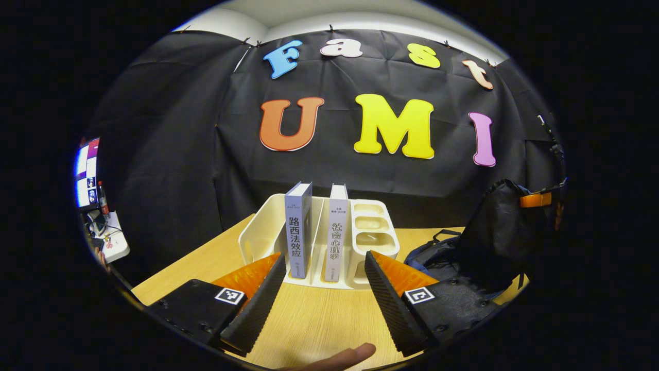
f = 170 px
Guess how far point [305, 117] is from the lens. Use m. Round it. Estimated at 0.64 meters.
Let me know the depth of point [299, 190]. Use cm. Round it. It's roughly 33 centimeters from the lens.
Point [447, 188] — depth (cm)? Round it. It's roughly 57 centimeters from the lens.
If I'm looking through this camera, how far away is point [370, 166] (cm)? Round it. The camera is 63 centimeters from point [370, 166].
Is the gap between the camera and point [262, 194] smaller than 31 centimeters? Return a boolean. False
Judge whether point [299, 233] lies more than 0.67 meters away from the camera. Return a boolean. False
